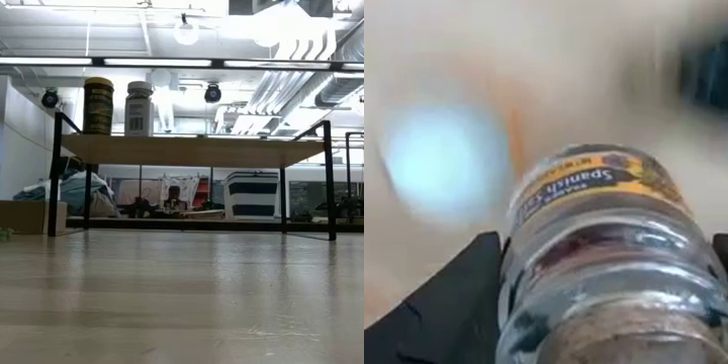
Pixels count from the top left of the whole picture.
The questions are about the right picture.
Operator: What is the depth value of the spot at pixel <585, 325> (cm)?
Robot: Somewhere near 7.3cm.
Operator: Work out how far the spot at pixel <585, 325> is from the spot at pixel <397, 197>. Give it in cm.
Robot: Around 20.2cm.
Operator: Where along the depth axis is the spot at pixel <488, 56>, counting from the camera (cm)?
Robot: I'd say 24.8cm.
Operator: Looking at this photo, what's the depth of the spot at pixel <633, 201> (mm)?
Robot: Maybe 96mm.
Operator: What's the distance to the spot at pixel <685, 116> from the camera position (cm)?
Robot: Depth: 25.7cm.
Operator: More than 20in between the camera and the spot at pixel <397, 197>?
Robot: No.
